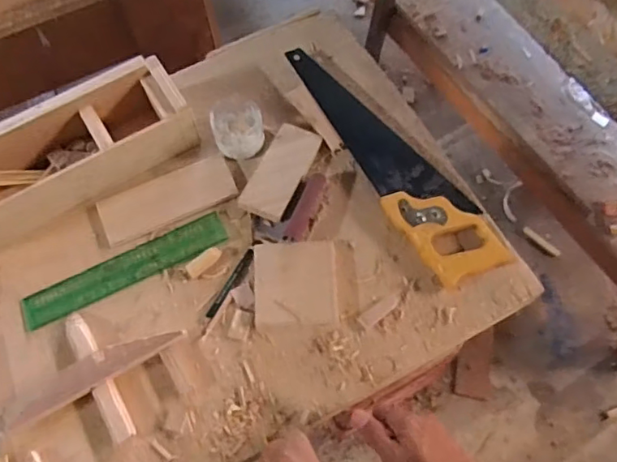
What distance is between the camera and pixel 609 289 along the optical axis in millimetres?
1485

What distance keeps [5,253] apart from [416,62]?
1350 mm

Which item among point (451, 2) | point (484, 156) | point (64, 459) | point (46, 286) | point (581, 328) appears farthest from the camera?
point (451, 2)

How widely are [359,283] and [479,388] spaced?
85.4 centimetres

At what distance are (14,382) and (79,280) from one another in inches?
5.14

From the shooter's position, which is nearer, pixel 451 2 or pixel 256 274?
pixel 256 274

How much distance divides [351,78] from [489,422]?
0.937 m

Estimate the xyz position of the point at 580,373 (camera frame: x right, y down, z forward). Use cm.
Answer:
(69.1, 36.2, 139.9)

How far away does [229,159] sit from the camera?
732 millimetres

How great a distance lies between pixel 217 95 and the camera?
0.778 metres

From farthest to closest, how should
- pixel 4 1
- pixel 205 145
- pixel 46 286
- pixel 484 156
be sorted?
pixel 484 156 → pixel 4 1 → pixel 205 145 → pixel 46 286

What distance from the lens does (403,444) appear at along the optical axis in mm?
510

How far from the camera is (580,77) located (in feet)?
3.672

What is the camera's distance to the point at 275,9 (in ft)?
6.304

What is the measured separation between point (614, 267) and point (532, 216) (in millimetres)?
320

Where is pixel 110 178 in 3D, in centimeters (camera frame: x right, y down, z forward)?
(-24.5, -6.5, 68.3)

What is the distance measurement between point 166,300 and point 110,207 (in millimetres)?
148

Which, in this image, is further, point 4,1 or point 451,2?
point 451,2

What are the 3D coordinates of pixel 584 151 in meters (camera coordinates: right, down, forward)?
(0.891, -0.259, 1.778)

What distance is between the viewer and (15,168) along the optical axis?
0.674 m

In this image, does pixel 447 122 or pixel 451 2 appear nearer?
pixel 447 122

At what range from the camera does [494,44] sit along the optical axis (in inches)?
74.10

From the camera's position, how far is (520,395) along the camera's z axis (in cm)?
135.5
